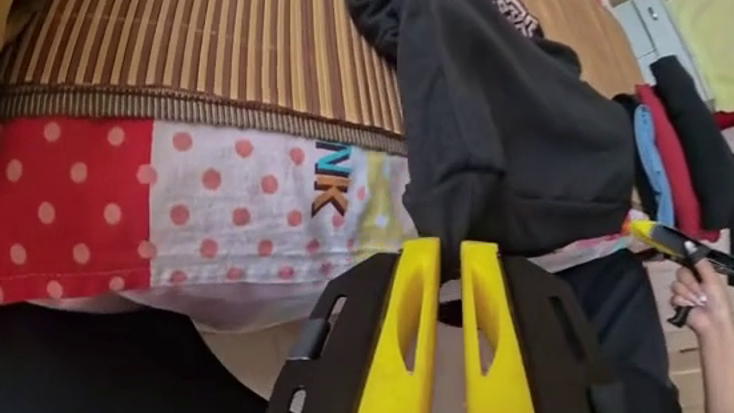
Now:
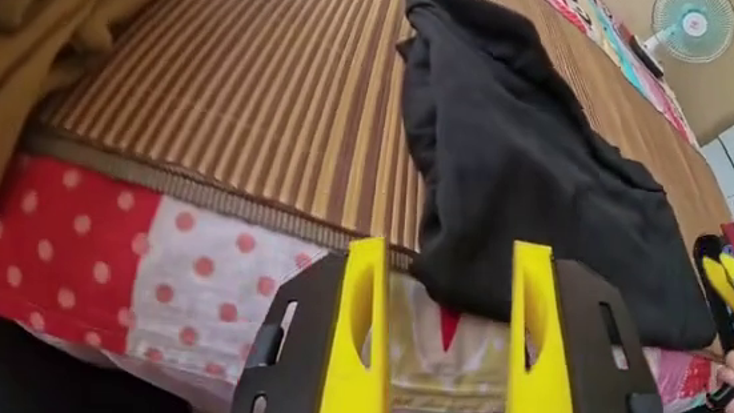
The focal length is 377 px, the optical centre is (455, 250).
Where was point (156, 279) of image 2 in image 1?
[169, 203]
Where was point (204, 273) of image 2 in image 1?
[213, 186]
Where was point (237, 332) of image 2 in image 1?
[253, 232]
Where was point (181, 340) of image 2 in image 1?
[202, 255]
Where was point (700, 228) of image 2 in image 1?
[614, 87]
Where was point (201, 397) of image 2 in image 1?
[211, 308]
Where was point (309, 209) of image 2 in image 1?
[291, 105]
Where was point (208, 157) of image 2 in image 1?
[186, 72]
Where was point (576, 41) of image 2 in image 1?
out of view
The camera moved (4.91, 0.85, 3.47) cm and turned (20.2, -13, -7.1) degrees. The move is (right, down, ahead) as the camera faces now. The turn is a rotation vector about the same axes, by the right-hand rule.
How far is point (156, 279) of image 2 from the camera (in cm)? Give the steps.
In image 1: (169, 203)
Lens distortion: too large to triangulate
Estimated depth ≈ 17.0 cm
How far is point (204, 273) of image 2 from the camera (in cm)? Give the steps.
In image 1: (213, 186)
Lens distortion: too large to triangulate
Estimated depth ≈ 18.6 cm
